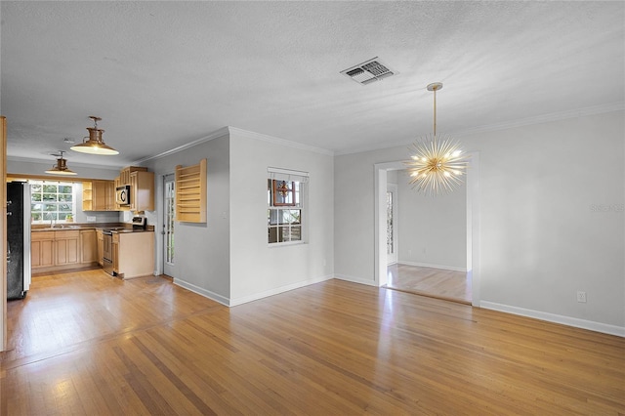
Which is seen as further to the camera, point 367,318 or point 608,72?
point 367,318

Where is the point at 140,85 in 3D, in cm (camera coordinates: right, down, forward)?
(-155, -111, 266)

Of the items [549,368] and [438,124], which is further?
[438,124]

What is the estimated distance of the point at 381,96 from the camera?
2.97 meters

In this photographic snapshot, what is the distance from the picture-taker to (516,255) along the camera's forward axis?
384 cm

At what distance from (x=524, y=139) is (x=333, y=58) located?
3.03m

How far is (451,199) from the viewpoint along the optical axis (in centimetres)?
663

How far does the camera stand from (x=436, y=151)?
2.83 meters

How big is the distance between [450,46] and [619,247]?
310cm

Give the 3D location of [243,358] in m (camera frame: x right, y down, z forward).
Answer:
(-0.63, 1.38, 2.71)

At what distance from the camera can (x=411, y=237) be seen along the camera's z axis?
7.26 metres

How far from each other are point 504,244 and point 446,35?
307cm

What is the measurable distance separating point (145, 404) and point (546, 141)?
4886 mm

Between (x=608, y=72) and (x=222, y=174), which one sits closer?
(x=608, y=72)

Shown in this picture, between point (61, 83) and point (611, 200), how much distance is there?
18.6ft

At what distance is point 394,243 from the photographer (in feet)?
24.3

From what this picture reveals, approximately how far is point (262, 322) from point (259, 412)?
1598 millimetres

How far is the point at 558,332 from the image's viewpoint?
129 inches

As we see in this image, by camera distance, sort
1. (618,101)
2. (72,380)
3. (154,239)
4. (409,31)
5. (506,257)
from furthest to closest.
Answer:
(154,239), (506,257), (618,101), (72,380), (409,31)

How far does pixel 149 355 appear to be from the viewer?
2.76 meters

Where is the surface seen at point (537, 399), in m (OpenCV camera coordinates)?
(1.60, 1.37, 2.10)

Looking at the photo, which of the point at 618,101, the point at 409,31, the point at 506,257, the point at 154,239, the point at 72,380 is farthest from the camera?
the point at 154,239

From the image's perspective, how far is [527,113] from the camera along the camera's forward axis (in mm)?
3527
